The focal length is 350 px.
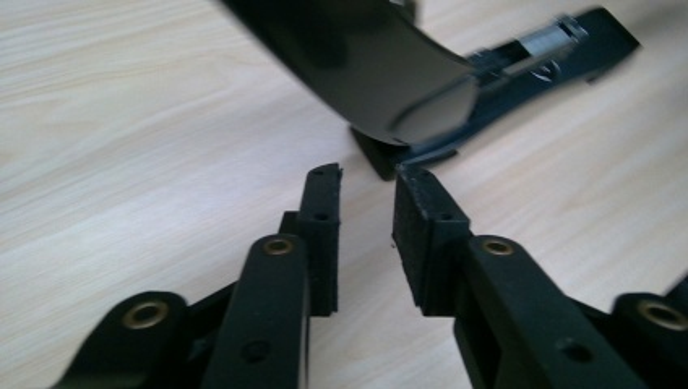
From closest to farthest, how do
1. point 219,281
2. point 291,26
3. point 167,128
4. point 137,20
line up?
point 291,26 < point 219,281 < point 167,128 < point 137,20

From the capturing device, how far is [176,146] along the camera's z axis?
0.188m

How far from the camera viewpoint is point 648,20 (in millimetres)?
292

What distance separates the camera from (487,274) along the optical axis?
0.217 feet

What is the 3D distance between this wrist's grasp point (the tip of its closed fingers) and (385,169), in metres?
0.083

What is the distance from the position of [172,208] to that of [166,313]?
12.7 centimetres

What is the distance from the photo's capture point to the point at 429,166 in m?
0.203

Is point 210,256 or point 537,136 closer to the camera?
point 210,256

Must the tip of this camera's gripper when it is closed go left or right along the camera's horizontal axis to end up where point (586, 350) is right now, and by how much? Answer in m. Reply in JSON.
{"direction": "right", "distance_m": 0.025}

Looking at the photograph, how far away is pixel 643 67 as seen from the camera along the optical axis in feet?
0.885

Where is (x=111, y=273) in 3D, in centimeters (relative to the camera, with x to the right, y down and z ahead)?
(-10.7, 3.6, 16.0)

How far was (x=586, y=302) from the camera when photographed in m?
0.192

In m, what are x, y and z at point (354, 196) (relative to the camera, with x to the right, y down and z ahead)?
(0.006, 0.001, 0.193)

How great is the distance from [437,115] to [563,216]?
0.418ft

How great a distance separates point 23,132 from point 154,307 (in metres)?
0.180

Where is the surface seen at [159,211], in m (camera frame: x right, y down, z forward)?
(-0.091, 0.008, 0.174)

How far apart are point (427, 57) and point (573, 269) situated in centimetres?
16.5

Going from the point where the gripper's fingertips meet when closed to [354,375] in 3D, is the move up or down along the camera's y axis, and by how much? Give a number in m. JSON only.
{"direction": "down", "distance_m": 0.076}

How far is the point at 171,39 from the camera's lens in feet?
0.695

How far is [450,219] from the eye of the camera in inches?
3.16

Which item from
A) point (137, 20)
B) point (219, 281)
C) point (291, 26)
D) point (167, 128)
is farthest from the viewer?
point (137, 20)

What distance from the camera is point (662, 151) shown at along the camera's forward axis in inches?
9.50

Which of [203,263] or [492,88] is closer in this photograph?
[203,263]

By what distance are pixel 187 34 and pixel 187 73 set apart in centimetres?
3.0

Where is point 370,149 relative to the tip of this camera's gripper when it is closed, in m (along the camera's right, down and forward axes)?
(0.005, -0.032, 0.083)

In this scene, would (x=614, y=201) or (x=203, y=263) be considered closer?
(x=203, y=263)

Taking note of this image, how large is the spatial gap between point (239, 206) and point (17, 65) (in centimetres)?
14.6
